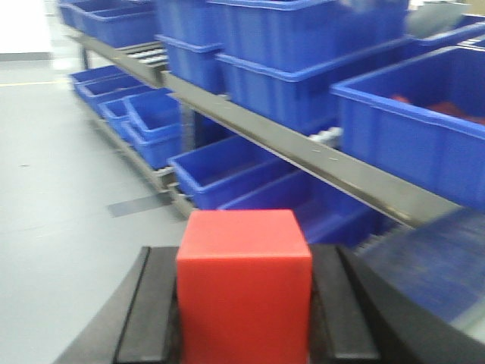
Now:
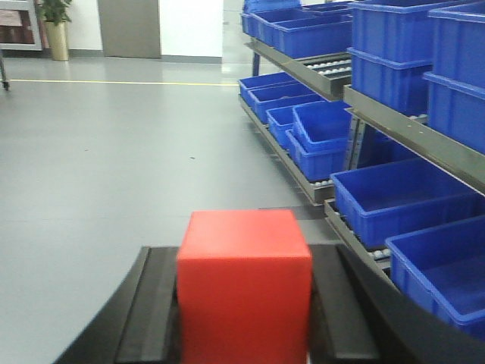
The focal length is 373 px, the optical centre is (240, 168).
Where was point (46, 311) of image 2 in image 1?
out of view
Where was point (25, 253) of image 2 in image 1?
out of view
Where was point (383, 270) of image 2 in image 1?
hidden
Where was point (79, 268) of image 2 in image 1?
[11, 289]
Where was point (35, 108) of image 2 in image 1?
out of view
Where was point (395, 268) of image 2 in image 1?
hidden
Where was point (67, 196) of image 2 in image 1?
out of view
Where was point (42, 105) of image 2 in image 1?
out of view
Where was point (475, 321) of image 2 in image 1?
hidden
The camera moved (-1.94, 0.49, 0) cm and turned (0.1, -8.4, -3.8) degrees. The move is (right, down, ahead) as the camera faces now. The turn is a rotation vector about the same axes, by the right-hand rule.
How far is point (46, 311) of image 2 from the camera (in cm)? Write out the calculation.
Same point in image 1: out of view, so can't triangulate
Depth ≈ 132.5 cm
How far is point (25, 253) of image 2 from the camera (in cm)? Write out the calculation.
Same point in image 1: out of view, so can't triangulate
Depth ≈ 159.4 cm
